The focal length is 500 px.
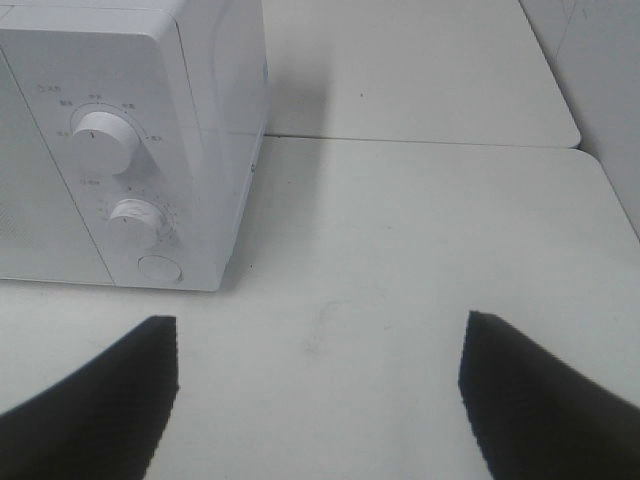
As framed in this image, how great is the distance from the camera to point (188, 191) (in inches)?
13.86

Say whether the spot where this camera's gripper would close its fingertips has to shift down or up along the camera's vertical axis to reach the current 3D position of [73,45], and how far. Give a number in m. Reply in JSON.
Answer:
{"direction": "up", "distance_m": 0.128}

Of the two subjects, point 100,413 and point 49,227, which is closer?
point 100,413

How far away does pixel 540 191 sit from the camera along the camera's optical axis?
0.555m

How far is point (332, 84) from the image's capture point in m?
0.699

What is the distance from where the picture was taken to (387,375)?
0.402 meters

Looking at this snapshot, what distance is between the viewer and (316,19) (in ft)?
2.740

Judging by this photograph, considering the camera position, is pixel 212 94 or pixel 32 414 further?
pixel 212 94

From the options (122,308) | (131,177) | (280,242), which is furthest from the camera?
(280,242)

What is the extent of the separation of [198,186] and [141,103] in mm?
76

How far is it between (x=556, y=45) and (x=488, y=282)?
436 mm

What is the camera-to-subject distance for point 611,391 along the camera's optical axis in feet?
1.291

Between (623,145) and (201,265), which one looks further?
(623,145)

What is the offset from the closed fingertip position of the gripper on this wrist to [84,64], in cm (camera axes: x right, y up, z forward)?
(-13.5, 12.0, 16.7)

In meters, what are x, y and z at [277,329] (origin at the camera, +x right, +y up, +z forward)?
(-0.037, -0.094, 0.431)

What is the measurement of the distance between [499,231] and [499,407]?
43.9 centimetres

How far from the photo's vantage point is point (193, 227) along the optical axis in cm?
37.9

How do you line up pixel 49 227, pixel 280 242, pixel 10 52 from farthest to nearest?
pixel 280 242, pixel 49 227, pixel 10 52

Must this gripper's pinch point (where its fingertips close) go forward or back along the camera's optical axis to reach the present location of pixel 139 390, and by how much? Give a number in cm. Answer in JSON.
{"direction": "back", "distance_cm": 2.4}

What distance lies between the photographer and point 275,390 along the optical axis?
15.46 inches

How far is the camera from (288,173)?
576mm

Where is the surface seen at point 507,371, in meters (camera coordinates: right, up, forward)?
(0.036, -0.029, 0.097)

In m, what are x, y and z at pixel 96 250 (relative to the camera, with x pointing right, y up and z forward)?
(-0.182, -0.024, 0.409)

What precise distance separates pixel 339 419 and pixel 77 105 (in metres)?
0.282

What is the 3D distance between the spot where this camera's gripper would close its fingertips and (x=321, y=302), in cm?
33.3

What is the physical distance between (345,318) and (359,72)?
414mm

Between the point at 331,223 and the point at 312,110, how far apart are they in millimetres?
203
